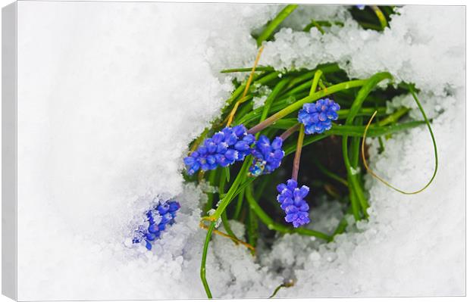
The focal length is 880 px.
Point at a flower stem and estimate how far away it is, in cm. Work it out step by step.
Position in the image: (305, 101)
Endpoints: (248, 131), (366, 79)
Size in the image = √((366 - 248)² + (131 - 79)²) = 129 px
Actual size ≈ 6.8 cm
Depth = focal length · actual size / size in the image = 880 · 6.8 / 129 = 46.4 cm
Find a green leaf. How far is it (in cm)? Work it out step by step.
Position in the image: (275, 23)
Endpoints: (256, 43), (292, 4)
Size in the image = √((292 - 256)² + (43 - 4)²) = 53 px
Actual size ≈ 3.1 cm
Depth = focal length · actual size / size in the image = 880 · 3.1 / 53 = 51.5 cm
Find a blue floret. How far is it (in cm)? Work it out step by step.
Position in the image: (220, 150)
Endpoints: (186, 166), (252, 135)
Size in the image = √((252 - 186)² + (166 - 135)²) = 73 px
Actual size ≈ 3.6 cm
Depth = focal length · actual size / size in the image = 880 · 3.6 / 73 = 43.4 cm
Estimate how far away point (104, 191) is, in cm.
45.6
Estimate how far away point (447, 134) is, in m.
0.517
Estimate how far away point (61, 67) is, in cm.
46.1
